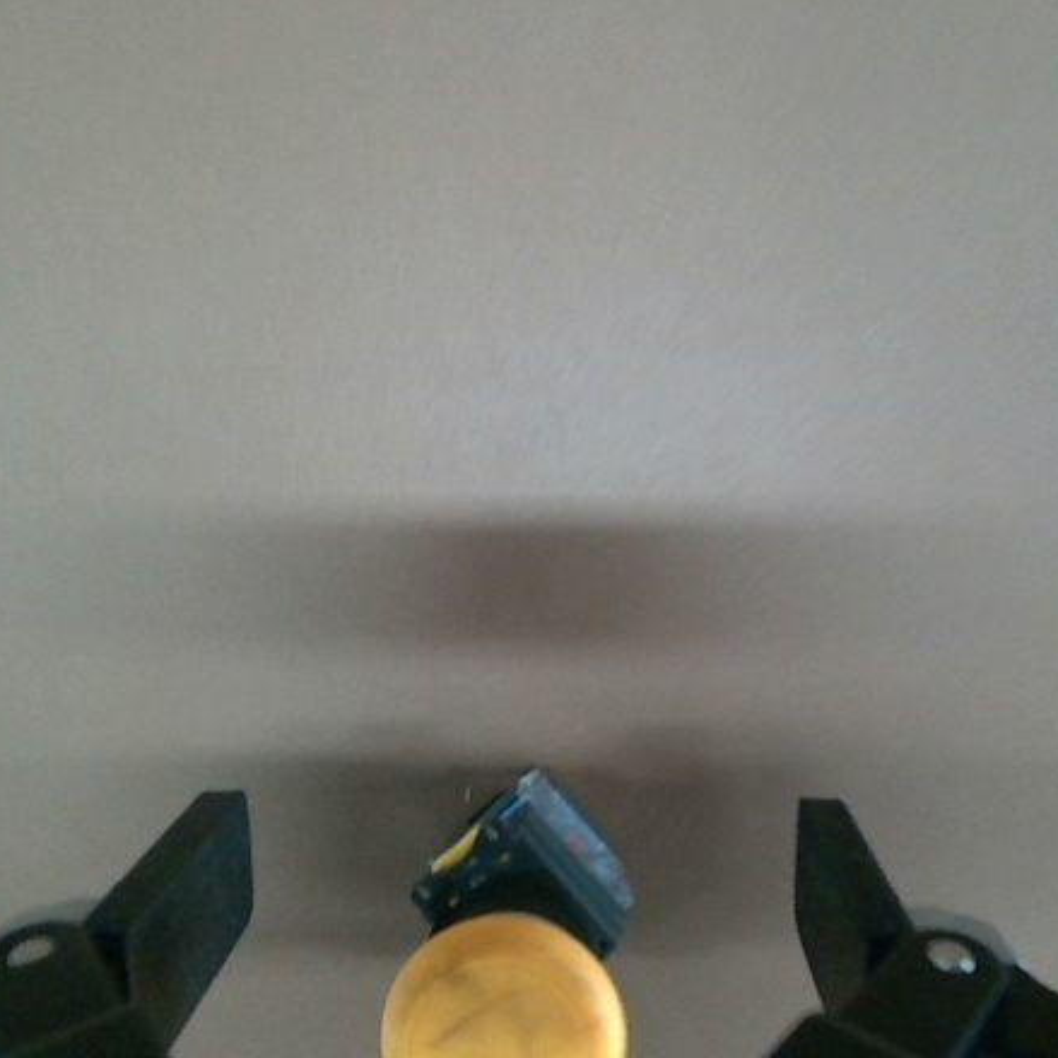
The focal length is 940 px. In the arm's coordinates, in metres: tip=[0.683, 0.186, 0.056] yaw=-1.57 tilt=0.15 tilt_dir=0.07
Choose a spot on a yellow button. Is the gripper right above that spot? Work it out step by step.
Yellow button: at (519, 982)
Spot straight below the gripper: (549, 741)
Error right in the image ~ -0.001 m
Error up in the image ~ -0.016 m
Image right, in the arm's axes = (cos(yaw), sin(yaw)) = (cos(-1.57), sin(-1.57)) = (0.001, -1.000)
Image up, in the arm's axes = (-sin(yaw), cos(yaw)) = (1.000, 0.001)
Move = error right * image right + error up * image up = -0.001 * (0.001, -1.000) + (-0.016) * (1.000, 0.001) = (-0.016, 0.001) m
New position = tip + move = (0.683, 0.186) + (-0.016, 0.001) = (0.667, 0.187) m
Length of the move = sqrt((-0.016)**2 + 0.001**2) = 0.016 m
Lined up (within 0.02 m)? 0.016 < 0.02, so yes
